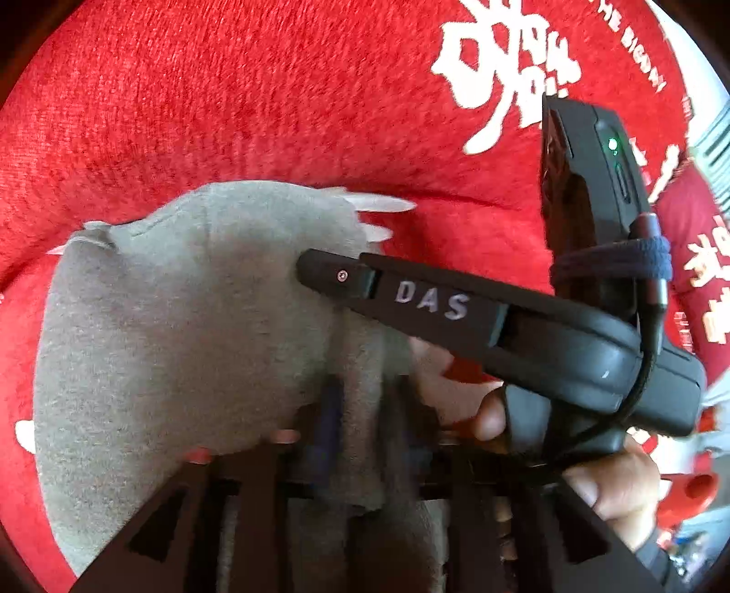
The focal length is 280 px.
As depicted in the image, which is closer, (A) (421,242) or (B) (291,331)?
(B) (291,331)

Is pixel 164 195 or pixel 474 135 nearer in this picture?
pixel 164 195

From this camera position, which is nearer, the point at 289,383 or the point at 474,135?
the point at 289,383

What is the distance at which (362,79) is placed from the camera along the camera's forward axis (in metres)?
0.118

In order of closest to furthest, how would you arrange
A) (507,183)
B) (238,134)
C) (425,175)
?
1. (238,134)
2. (425,175)
3. (507,183)

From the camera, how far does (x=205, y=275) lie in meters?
0.131

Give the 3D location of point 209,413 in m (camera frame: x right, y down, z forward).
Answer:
(-0.070, 0.046, 0.104)

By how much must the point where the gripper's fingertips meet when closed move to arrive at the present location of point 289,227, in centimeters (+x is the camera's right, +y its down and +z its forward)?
(-4.3, -8.2, 2.0)

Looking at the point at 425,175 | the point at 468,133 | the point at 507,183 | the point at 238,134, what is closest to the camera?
the point at 238,134

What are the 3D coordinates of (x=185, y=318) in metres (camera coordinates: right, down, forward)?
(-0.091, 0.004, 0.120)

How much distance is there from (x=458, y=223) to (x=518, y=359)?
24.3 centimetres

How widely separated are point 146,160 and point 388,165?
15.8 centimetres

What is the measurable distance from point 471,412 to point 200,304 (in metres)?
0.170

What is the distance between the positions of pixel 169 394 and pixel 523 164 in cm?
31.8

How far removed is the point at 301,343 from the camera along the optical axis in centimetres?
12.9

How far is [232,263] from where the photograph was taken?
0.137m

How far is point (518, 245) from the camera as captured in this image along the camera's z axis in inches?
10.88

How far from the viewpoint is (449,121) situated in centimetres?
15.6

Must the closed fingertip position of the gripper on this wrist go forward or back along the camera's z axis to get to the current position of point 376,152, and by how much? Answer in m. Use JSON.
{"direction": "forward", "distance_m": 0.032}

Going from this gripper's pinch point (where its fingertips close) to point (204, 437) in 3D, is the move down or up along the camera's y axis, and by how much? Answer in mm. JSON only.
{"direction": "down", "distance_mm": 21}

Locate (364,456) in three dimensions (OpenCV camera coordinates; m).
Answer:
(-0.001, 0.059, 0.103)

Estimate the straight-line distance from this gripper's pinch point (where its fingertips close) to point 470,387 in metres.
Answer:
0.080

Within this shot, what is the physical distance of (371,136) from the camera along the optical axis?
0.151 meters

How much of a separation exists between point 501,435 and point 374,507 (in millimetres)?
59

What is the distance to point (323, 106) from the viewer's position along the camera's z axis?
0.124 m

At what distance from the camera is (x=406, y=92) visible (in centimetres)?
13.1

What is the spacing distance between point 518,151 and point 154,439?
32.1cm
